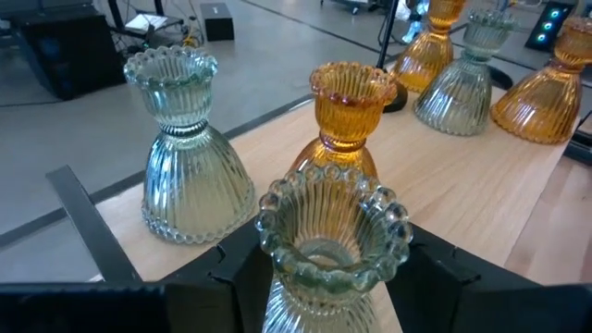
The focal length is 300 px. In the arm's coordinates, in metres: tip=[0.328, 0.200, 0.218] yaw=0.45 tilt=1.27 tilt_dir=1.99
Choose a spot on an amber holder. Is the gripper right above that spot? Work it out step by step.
Amber holder: pixel (350, 117)
Where the gripper would land: (309, 304)
Error right in the image ≈ 0.010 m
Error up in the image ≈ 0.037 m
Image right, in the arm's axes = (cos(yaw), sin(yaw)) = (cos(0.45), sin(0.45)) = (0.900, 0.435)
Image up, in the arm's axes = (-sin(yaw), cos(yaw)) = (-0.435, 0.900)
Move = error right * image right + error up * image up = 0.010 * (0.900, 0.435) + 0.037 * (-0.435, 0.900) = (-0.007, 0.038) m
Target = tip + move = (0.328, 0.200) + (-0.007, 0.038) = (0.321, 0.238) m
Length of the move = sqrt((-0.007)^2 + 0.038^2) = 0.039 m
Lined up (within 0.02 m)? 0.039 >= 0.02, so no
